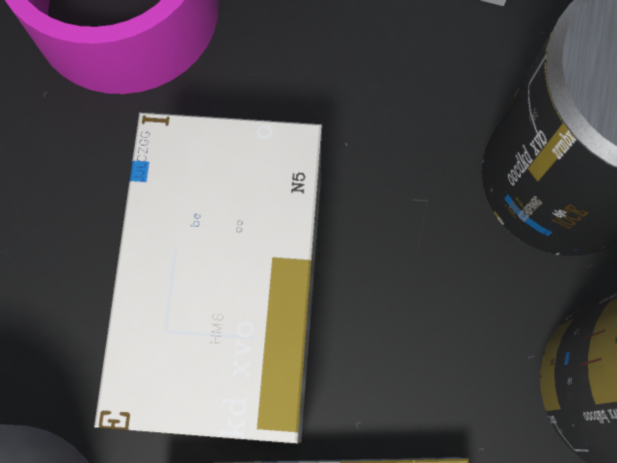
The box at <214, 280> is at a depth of 268 mm.
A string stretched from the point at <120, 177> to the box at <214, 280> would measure 110 mm.
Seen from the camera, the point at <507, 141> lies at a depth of 302 mm.
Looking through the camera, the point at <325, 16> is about 375 mm away.
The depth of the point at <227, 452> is 322 mm.
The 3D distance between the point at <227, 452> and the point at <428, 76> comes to 194 mm.
